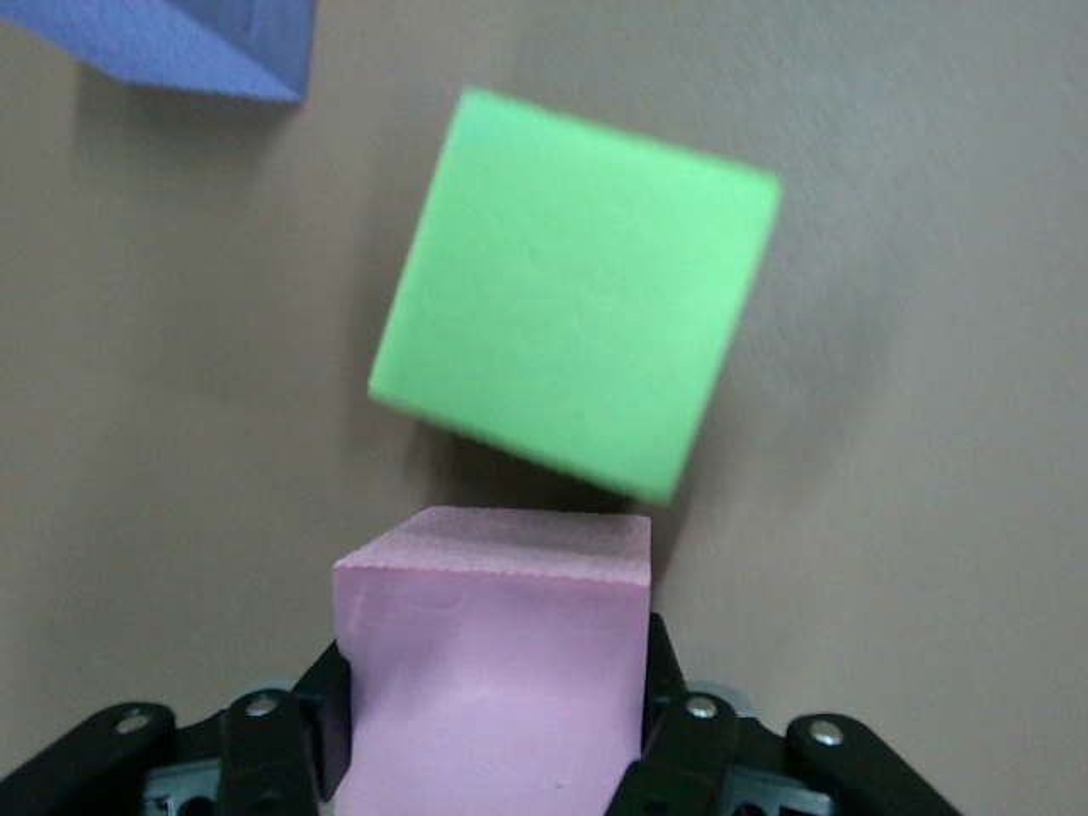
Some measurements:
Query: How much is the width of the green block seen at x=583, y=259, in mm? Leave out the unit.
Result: 62
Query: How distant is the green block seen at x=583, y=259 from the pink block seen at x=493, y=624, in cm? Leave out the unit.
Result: 7.1
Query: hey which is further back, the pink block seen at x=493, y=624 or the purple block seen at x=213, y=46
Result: purple block
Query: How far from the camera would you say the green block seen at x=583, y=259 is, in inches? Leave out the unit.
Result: 4.8
